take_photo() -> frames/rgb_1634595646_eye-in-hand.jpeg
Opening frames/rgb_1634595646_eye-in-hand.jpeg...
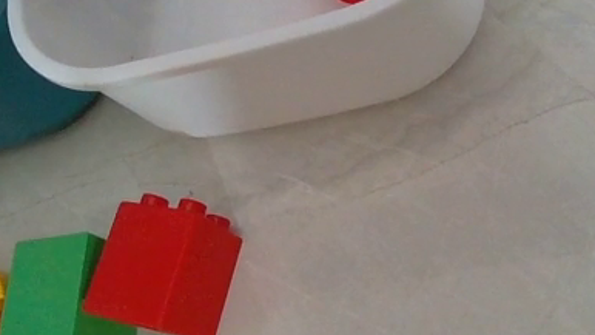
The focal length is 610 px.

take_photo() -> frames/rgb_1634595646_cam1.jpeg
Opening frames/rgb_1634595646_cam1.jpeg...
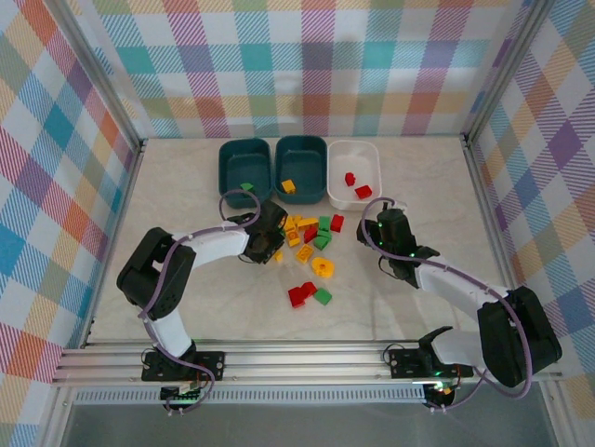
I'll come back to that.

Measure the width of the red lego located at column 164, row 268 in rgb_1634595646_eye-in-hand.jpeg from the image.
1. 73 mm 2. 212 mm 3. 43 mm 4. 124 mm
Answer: 3
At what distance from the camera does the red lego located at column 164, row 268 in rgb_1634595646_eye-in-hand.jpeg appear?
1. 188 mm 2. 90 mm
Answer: 1
